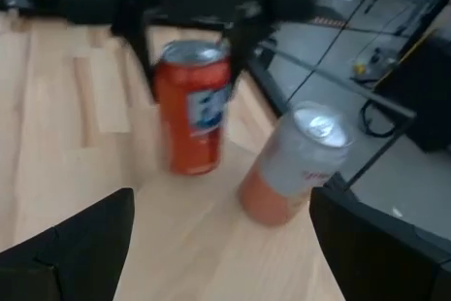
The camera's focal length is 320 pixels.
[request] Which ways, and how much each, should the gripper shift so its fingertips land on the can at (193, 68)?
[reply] The hand-frame displacement from the fingertips to the can at (193, 68) is 1.3 centimetres left, 2.5 centimetres up and 16.2 centimetres forward.
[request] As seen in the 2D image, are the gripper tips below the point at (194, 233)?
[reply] No.
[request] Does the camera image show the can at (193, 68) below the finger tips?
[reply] No.
